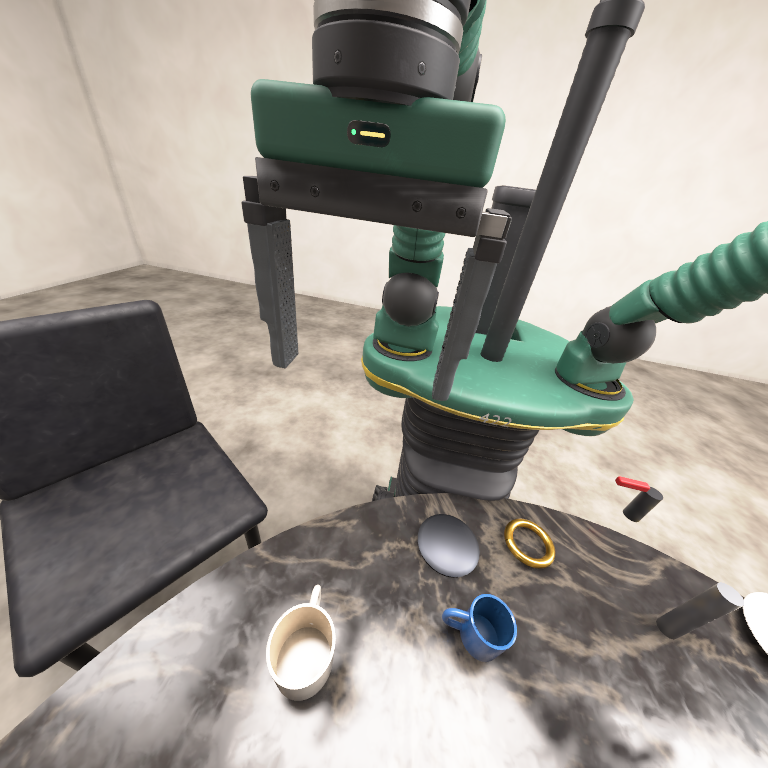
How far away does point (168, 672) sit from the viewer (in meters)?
0.43

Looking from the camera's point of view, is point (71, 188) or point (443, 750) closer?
point (443, 750)

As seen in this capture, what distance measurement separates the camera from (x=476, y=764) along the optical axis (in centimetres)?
39.1

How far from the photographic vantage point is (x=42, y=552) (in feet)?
2.37

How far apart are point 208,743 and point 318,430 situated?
151.5 cm

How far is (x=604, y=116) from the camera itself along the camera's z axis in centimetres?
236.0

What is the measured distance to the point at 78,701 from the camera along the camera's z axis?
1.302 ft

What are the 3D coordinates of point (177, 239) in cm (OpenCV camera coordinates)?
(-256.6, -179.6, 373.3)

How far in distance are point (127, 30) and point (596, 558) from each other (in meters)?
4.99

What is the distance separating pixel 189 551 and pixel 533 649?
0.79m

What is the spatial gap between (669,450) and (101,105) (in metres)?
6.03

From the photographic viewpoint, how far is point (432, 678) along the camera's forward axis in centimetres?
45.3

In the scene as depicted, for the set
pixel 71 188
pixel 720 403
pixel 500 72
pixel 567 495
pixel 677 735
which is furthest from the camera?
pixel 71 188

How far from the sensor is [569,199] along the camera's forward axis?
2.68 m

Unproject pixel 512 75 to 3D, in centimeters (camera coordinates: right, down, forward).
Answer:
(100.5, -241.4, 235.0)

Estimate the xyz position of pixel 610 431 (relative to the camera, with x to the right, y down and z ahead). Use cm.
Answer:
(165.4, 34.7, 219.3)

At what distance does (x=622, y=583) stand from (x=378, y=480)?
1147mm

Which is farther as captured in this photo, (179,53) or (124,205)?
(124,205)

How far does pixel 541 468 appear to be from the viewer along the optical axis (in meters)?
1.82

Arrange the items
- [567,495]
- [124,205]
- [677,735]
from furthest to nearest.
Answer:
[124,205] → [567,495] → [677,735]

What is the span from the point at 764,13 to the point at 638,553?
361.9cm

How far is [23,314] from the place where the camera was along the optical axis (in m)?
2.62
